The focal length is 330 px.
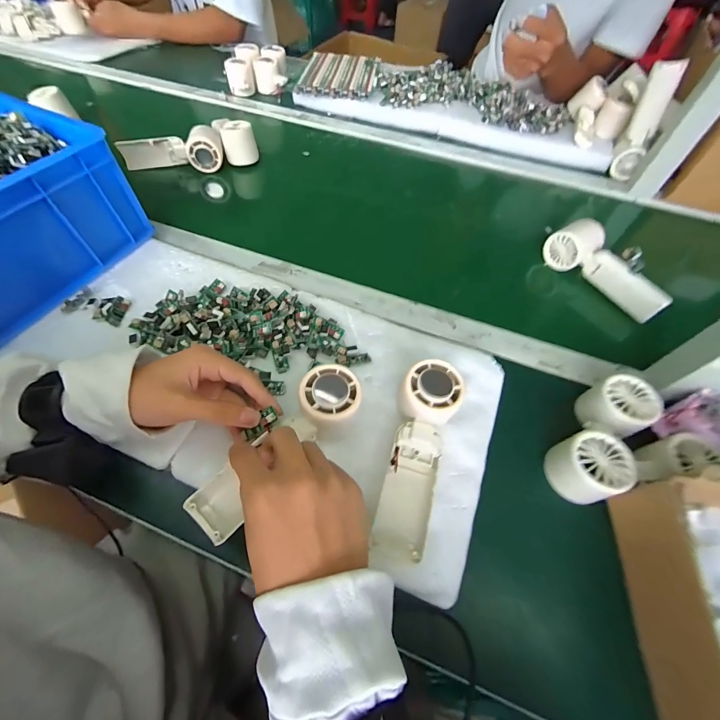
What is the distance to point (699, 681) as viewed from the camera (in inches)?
8.43

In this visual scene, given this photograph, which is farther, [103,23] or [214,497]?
[103,23]

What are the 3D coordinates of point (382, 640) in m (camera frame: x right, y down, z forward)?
(0.012, 0.151, 0.175)

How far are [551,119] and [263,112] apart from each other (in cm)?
58.2

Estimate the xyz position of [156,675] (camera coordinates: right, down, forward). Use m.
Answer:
(-0.175, 0.271, 0.279)

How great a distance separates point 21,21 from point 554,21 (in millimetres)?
1227

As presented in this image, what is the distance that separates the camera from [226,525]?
243 millimetres

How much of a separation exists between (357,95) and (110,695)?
37.25 inches

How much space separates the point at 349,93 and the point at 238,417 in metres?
0.737

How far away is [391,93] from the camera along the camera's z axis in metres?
0.678

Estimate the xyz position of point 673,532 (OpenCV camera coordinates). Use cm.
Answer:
(23.2, 12.8, 24.4)

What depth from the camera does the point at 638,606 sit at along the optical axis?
26.1 cm

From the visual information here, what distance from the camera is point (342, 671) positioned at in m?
0.159

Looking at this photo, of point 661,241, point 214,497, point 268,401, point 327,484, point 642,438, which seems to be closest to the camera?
point 327,484

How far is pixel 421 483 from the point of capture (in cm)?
28.2

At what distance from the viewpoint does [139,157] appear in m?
0.563

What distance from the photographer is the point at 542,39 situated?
21.72 inches

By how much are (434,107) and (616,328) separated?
0.563m

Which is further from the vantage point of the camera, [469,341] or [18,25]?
[18,25]

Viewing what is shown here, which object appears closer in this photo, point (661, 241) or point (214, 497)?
point (214, 497)

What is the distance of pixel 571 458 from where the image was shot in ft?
0.960

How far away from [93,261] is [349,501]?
43.6 cm

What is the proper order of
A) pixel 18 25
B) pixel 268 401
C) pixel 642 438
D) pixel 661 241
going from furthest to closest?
pixel 18 25, pixel 661 241, pixel 642 438, pixel 268 401
